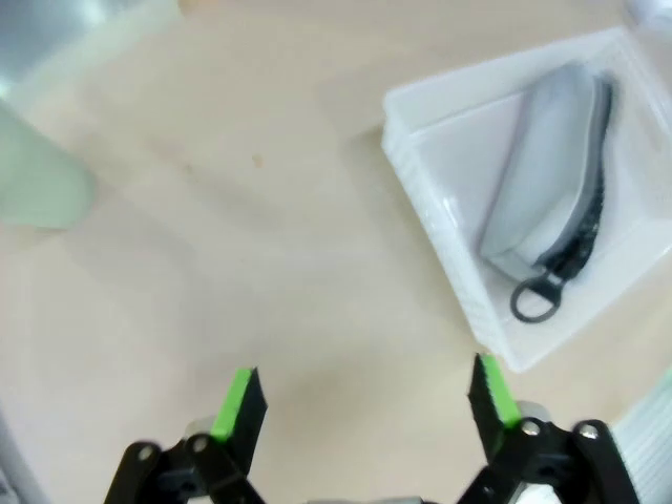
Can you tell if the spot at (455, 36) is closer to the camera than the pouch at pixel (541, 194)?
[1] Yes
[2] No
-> 2
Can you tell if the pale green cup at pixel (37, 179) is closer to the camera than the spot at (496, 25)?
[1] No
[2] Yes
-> 2
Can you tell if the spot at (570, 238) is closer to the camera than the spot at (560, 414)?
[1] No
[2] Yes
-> 2
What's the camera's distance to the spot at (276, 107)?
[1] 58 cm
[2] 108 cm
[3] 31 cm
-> 3
